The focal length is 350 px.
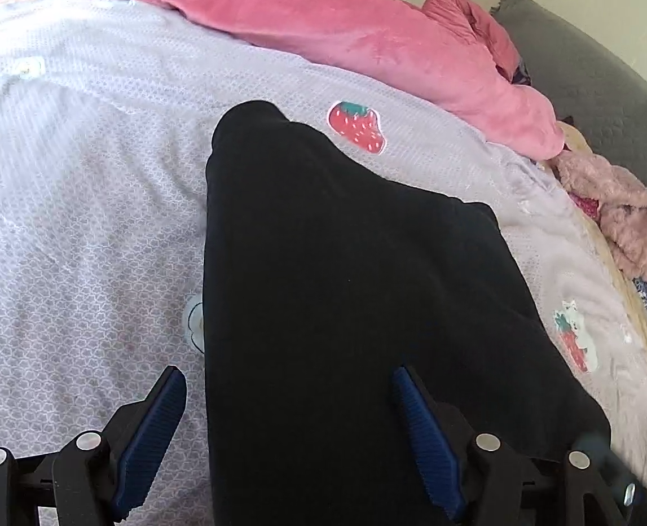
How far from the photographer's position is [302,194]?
16.1 cm

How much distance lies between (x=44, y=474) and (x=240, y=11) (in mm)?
455

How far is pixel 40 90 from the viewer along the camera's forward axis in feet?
0.576

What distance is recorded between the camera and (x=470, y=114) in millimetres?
453

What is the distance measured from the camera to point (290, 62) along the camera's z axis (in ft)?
1.111

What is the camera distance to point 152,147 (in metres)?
0.194

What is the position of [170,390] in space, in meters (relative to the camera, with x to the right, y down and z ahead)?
(-0.047, 0.040, 0.095)

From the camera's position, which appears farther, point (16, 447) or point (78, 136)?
point (78, 136)

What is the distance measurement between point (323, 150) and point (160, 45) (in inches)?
9.12

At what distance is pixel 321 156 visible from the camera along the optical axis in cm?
19.0

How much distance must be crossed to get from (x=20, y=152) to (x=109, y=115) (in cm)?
6.8

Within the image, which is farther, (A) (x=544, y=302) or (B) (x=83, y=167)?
(A) (x=544, y=302)

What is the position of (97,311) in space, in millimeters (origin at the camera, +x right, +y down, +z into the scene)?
(-100, 20, 130)

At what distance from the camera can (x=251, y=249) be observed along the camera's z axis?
0.138m

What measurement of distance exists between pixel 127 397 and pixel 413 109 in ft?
1.377

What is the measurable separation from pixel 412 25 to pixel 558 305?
1.275 feet

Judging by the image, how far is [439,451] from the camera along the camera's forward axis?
0.251 feet

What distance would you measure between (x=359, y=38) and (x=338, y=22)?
0.030 meters

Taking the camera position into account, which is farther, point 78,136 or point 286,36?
point 286,36

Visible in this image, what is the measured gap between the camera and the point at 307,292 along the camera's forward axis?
5.23 inches

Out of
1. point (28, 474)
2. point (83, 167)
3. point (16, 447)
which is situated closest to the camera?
point (28, 474)

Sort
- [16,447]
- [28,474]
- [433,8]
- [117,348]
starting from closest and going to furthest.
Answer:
[28,474]
[16,447]
[117,348]
[433,8]

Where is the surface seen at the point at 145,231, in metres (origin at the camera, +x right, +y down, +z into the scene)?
(-0.092, -0.018, 0.163)
